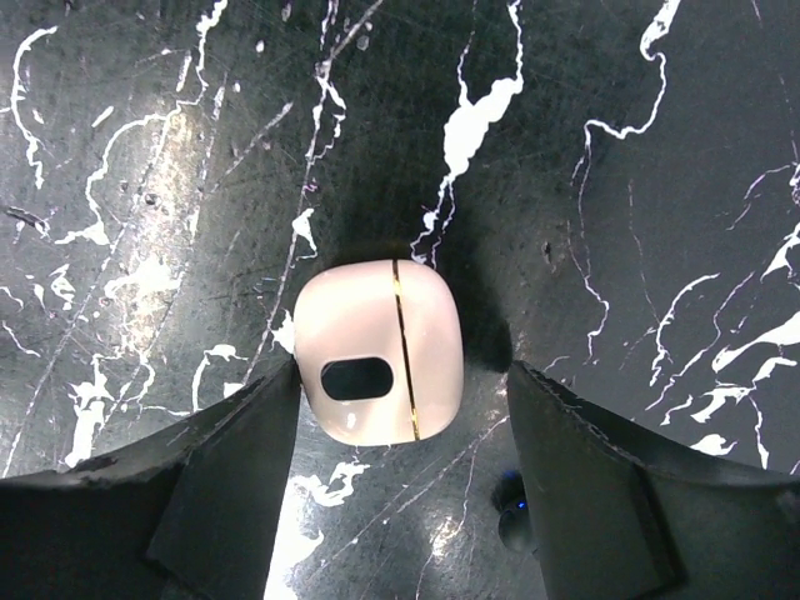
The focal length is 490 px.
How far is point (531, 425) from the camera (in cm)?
11.8
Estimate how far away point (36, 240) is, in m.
0.135
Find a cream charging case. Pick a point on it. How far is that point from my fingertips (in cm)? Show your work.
Where the fingertips would meet: pixel (399, 369), depth ≈ 14.9 cm
Cream charging case: pixel (379, 355), depth ≈ 12.4 cm
Forward = object depth − fingertip depth = 12.4 − 14.9 = -2.5 cm
Right of the fingertips ≈ -0.5 cm
Down from the fingertips ≈ -0.7 cm
Straight-line distance = √(forward² + right² + down²) = √((-2.5)² + (-0.5)² + (-0.7)²) = 2.6 cm
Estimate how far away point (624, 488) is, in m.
0.067
